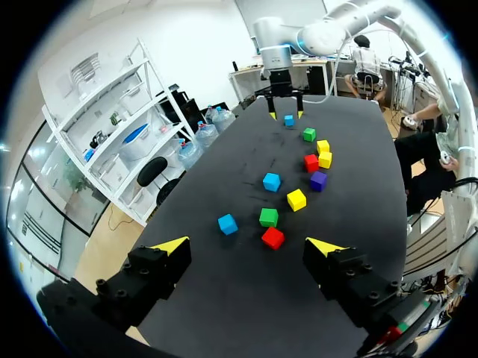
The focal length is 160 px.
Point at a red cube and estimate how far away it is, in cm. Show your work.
Position in the image: (272, 238)
Endpoints: (265, 231), (281, 243)
Apparent span = sqrt((281 - 265)**2 + (243 - 231)**2) = 20 px
Physical span ~ 3.7 cm
Distance = focal length * physical span / apparent span = 160 * 3.7 / 20 = 29.6 cm
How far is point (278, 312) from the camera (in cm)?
19.9
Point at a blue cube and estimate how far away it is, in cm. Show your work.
Position in the image: (228, 225)
Endpoints: (223, 216), (231, 233)
Apparent span = sqrt((231 - 223)**2 + (233 - 216)**2) = 19 px
Physical span ~ 4.1 cm
Distance = focal length * physical span / apparent span = 160 * 4.1 / 19 = 34.5 cm
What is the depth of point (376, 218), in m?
0.240
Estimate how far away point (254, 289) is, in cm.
24.2
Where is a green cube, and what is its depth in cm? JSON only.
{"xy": [269, 215], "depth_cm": 30.6}
